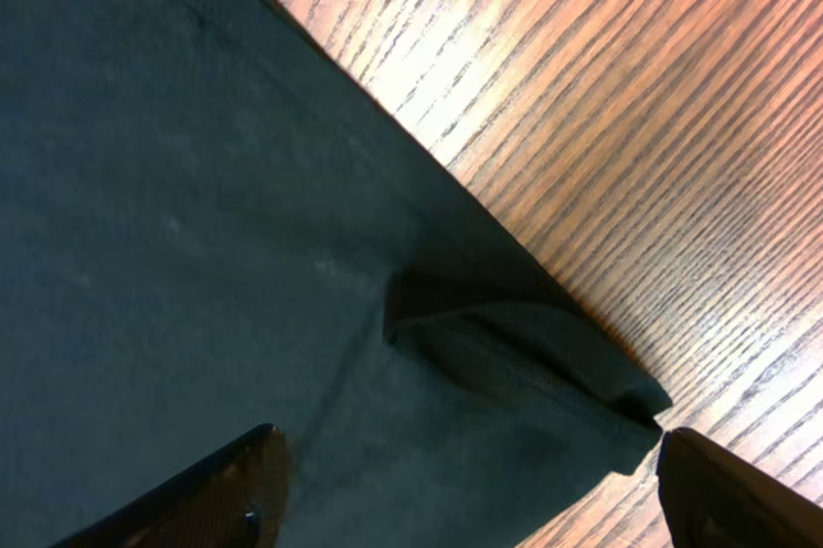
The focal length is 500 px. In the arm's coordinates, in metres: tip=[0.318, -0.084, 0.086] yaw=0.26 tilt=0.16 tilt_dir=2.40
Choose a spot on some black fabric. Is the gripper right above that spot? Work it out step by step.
Black fabric: pixel (255, 273)
Spot straight below the gripper: (494, 301)
Gap right in the image ≈ -0.094 m
Gap up in the image ≈ 0.003 m
Image right, in the arm's axes = (cos(yaw), sin(yaw)) = (cos(0.26), sin(0.26)) = (0.966, 0.257)
Image up, in the arm's axes = (-sin(yaw), cos(yaw)) = (-0.257, 0.966)
Move = gap right × image right + gap up × image up = -0.094 × (0.966, 0.257) + 0.003 × (-0.257, 0.966) = (-0.092, -0.021) m
Goal = tip + move = (0.318, -0.084) + (-0.092, -0.021) = (0.226, -0.105) m
Distance to move = √((-0.092)² + (-0.021)²) = 0.094 m
Lined up (within 0.02 m)? 0.094 ≥ 0.02, so no
